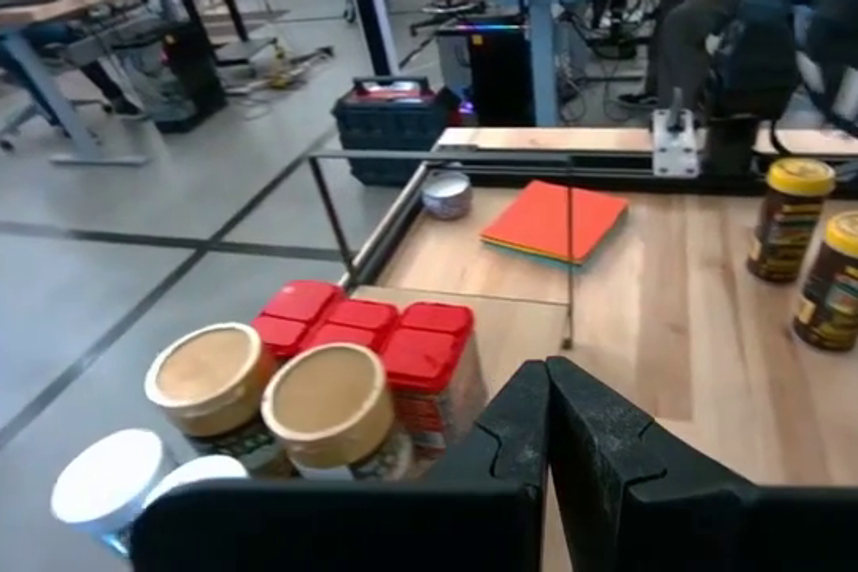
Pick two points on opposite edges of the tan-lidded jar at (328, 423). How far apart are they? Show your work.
Actual size: about 5.0 cm
Edges: (282, 441), (391, 400)
Size in the image = sqrt((391 - 282)^2 + (441 - 400)^2) = 116 px
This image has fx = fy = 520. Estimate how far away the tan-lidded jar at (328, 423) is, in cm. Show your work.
Distance from the camera = focal length * actual size / size in the image = 520 * 5.0 / 116 = 22.4 cm
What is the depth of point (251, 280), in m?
1.999
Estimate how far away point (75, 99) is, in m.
3.625
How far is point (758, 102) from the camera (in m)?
0.526
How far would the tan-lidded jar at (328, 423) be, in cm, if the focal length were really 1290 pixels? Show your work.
Distance from the camera = focal length * actual size / size in the image = 1290 * 5.0 / 116 = 55.6 cm
